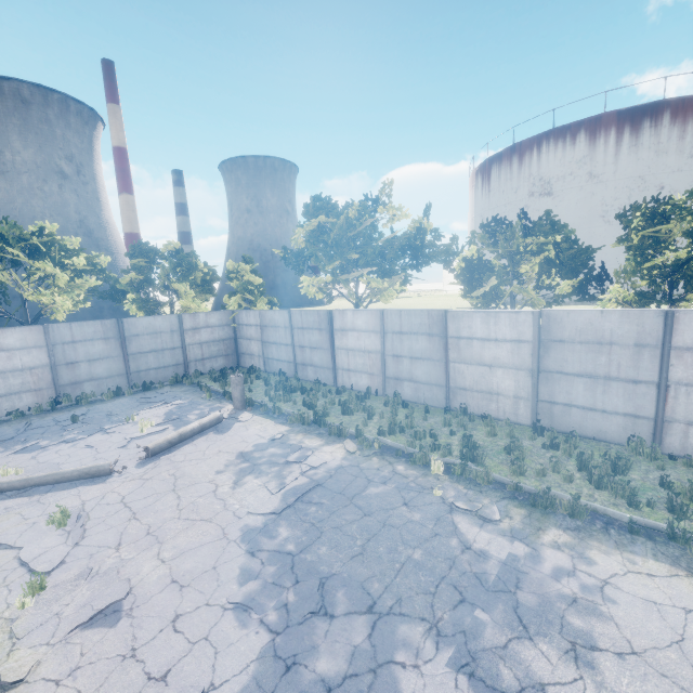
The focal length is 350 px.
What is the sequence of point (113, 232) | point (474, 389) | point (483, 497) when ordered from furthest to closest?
point (113, 232) > point (474, 389) > point (483, 497)

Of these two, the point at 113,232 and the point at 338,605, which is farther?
the point at 113,232

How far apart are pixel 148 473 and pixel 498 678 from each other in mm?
8811

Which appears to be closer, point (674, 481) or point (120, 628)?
point (120, 628)

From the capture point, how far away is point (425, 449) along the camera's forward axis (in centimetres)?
988

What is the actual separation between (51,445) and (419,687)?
12971mm

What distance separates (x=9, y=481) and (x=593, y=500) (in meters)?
13.7

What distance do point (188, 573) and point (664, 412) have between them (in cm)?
1134

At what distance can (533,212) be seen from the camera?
65.2m

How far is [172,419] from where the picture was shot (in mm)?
13023

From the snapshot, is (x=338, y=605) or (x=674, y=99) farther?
(x=674, y=99)

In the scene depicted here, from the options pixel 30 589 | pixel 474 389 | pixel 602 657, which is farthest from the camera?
pixel 474 389

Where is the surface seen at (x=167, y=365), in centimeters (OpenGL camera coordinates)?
(-994, -105, -1922)

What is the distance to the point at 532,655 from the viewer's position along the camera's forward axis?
4309 mm

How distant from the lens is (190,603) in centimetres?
528

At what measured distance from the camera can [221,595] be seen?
17.7 ft

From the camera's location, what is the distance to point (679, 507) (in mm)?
6625

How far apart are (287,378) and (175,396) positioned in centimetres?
530

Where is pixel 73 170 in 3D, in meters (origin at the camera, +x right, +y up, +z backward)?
(-54.10, 34.82, -68.56)

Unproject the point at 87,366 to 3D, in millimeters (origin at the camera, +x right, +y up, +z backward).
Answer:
(-12431, -960, -16609)

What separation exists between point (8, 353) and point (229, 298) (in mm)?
10830

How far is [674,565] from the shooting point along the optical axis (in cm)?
554

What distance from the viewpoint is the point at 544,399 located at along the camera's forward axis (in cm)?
1067
